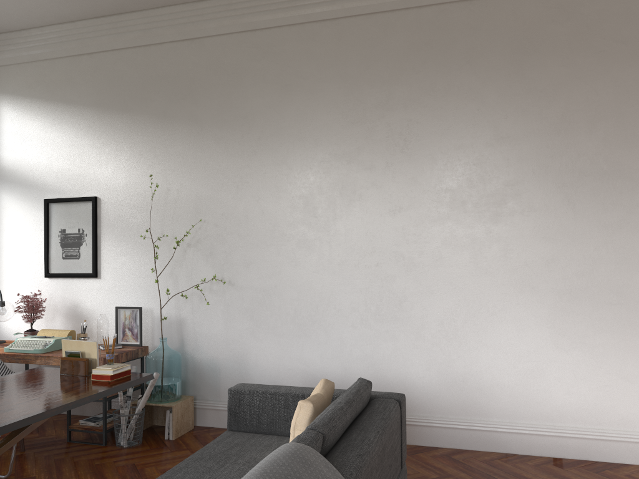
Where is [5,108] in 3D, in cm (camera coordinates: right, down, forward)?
(-335, -153, 591)

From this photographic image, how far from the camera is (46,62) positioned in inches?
227

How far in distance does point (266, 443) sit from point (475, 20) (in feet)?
11.9

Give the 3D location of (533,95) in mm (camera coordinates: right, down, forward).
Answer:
(1691, -1230, 4365)

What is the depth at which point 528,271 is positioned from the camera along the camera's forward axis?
436 cm

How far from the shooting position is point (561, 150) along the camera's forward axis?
4302 mm

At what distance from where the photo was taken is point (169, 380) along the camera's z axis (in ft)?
16.0

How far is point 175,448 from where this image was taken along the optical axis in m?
4.55

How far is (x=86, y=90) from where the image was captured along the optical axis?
561 centimetres

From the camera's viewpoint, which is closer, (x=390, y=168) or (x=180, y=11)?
(x=390, y=168)

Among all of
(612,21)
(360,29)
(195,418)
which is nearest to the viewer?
(612,21)

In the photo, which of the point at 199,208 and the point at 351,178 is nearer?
the point at 351,178

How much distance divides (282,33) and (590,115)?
2683 mm

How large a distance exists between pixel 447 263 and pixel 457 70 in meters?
1.59

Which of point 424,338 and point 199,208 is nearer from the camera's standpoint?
point 424,338

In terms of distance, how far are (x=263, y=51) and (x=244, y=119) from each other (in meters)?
0.64

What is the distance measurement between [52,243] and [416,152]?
3801 mm

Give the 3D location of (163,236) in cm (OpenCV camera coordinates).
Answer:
(-151, -15, 534)

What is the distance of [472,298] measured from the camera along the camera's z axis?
4488 mm

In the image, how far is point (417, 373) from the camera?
4.61 metres

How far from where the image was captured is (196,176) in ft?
17.2

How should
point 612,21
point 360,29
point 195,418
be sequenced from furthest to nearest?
point 195,418 → point 360,29 → point 612,21

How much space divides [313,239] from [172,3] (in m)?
2.65
